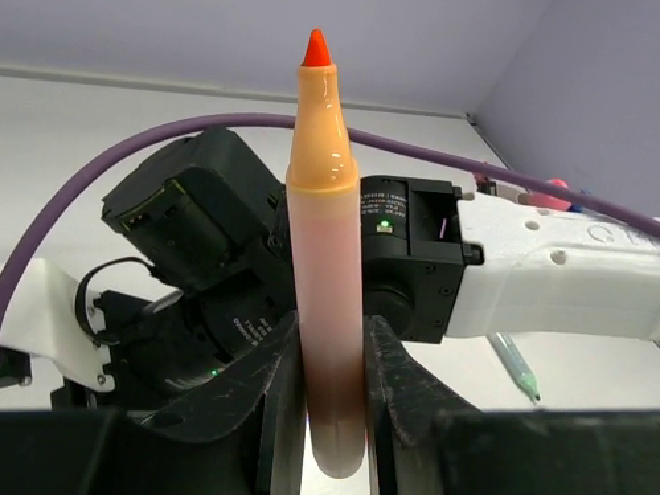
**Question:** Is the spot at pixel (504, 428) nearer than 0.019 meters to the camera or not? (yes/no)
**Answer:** No

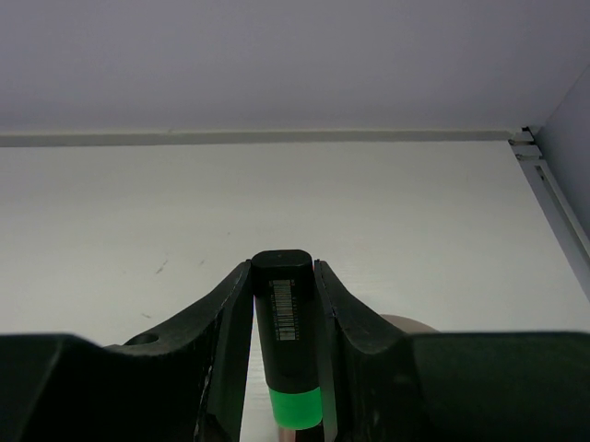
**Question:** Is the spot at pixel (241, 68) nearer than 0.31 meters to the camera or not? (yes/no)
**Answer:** No

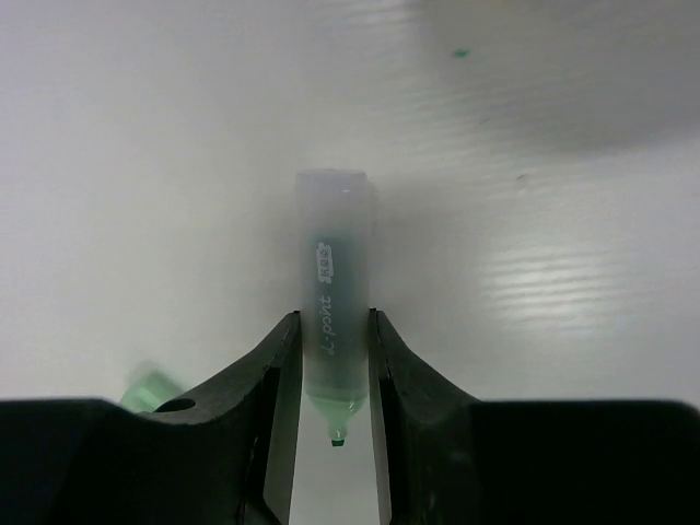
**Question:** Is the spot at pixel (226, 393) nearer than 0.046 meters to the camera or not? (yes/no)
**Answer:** No

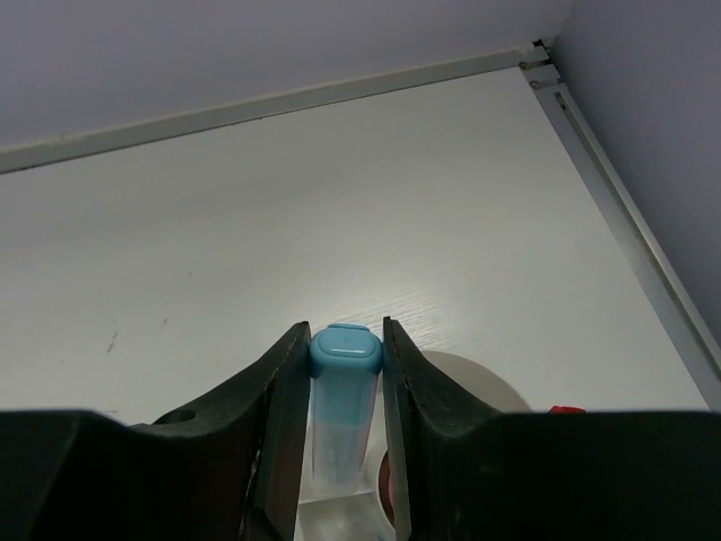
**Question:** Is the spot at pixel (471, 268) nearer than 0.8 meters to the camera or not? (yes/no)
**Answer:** Yes

